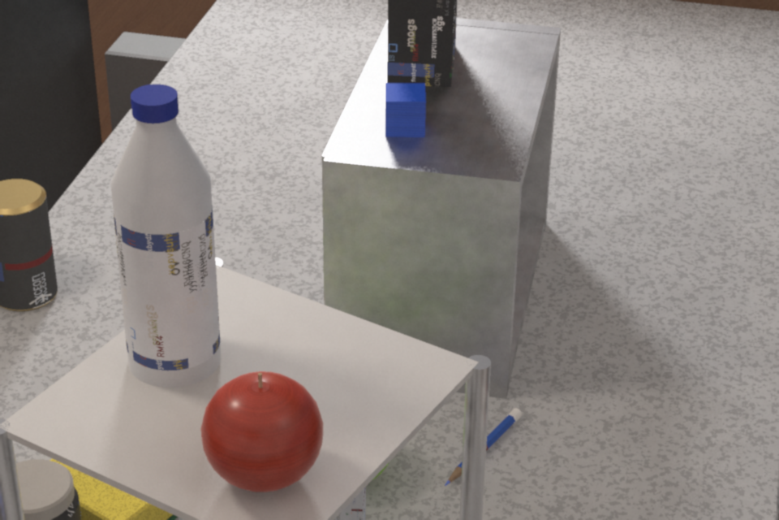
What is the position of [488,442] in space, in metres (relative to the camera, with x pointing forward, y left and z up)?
(1.453, -0.090, -0.165)

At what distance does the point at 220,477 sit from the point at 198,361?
10.5 cm

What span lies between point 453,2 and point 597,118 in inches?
21.42

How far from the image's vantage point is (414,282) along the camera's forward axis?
1.469 meters

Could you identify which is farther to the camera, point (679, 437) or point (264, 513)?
point (679, 437)

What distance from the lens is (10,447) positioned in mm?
1086

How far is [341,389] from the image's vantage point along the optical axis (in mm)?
1120

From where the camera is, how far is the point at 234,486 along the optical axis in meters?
1.034

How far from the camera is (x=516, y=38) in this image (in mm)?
1633

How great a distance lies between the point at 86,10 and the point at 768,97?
109.9cm

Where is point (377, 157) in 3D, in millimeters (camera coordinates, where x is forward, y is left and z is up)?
(1424, 10, 91)

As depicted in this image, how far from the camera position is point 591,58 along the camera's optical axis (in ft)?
6.999

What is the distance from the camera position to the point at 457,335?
1492 millimetres

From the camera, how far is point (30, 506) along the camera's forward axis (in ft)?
4.084

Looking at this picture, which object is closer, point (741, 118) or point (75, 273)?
point (75, 273)

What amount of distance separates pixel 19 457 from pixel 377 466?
20.07 inches

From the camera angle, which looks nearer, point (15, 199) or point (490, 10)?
point (15, 199)
